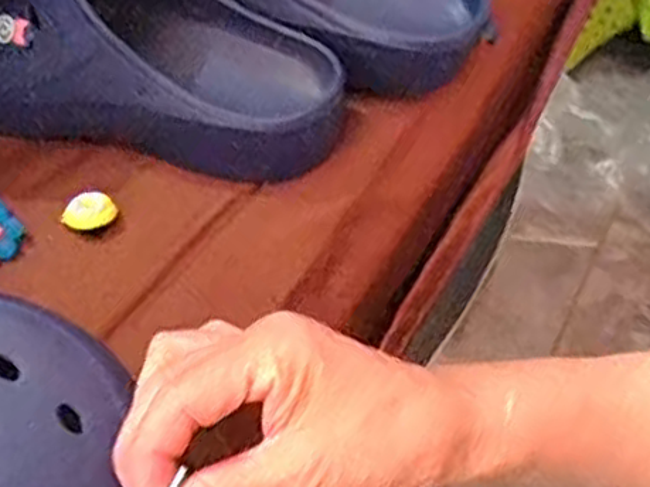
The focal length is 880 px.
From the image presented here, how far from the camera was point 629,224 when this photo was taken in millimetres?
1228

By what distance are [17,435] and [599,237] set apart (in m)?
1.048

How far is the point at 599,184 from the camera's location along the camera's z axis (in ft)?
4.117

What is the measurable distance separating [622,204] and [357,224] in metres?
0.875

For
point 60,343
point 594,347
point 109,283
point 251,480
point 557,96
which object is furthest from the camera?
point 557,96

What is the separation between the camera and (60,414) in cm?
30.8

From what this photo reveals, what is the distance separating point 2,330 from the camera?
317 mm

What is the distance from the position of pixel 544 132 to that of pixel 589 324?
31.6 centimetres

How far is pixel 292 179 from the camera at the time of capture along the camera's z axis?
0.447 metres

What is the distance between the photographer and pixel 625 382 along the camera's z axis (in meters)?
0.335

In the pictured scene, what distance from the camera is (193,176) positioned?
44.9 centimetres

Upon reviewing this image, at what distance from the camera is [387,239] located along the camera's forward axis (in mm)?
461

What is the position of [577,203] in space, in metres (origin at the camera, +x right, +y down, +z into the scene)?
(0.361, -0.058, 1.273)

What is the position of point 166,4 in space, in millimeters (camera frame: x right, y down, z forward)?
(-87, -130, 480)

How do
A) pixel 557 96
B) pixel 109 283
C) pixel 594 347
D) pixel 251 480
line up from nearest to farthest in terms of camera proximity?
pixel 251 480 → pixel 109 283 → pixel 594 347 → pixel 557 96

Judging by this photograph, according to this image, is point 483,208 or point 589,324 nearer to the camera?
point 483,208

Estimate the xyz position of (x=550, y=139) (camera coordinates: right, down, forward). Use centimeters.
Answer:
(33.8, -15.6, 133.3)

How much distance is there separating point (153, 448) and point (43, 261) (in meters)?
0.168

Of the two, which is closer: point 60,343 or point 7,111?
point 60,343

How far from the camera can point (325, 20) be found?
468 mm

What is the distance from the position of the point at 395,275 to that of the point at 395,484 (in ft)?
0.614

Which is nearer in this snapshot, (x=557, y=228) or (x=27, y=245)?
(x=27, y=245)

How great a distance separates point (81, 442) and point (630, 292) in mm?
1019
